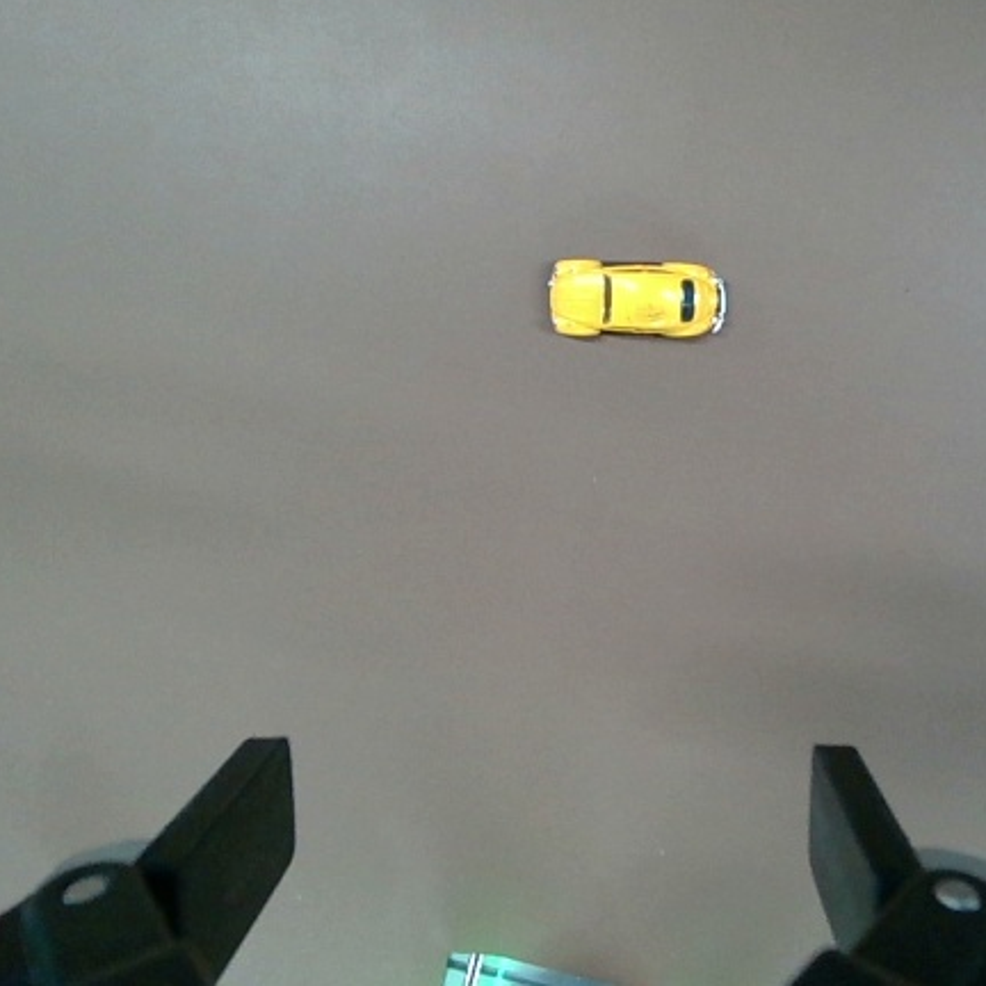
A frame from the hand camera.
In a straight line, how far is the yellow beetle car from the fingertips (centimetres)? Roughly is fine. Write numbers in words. Forty centimetres
